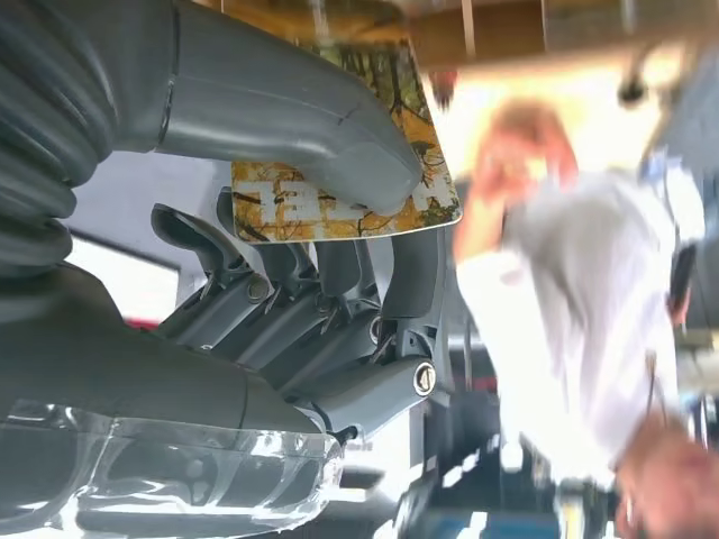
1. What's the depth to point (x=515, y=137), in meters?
0.457 meters
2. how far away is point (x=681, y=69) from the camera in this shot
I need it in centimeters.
37.8 centimeters
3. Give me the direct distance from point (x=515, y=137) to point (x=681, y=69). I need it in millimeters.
145 millimeters
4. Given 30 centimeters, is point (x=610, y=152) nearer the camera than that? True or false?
False
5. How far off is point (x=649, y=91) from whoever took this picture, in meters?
0.409 meters
